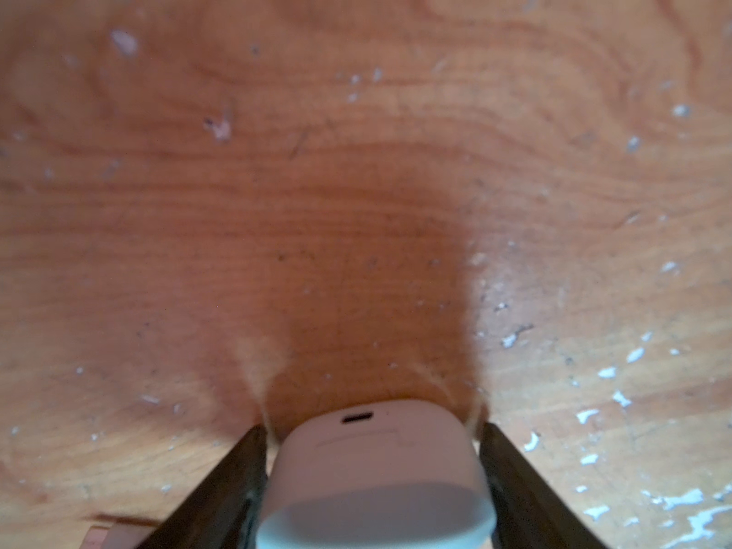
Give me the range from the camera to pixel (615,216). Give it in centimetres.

~6.6cm

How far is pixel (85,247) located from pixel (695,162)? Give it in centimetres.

~12.9cm

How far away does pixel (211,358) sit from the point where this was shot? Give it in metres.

~0.082m

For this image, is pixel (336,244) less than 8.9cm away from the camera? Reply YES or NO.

YES

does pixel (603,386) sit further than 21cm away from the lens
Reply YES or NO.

NO

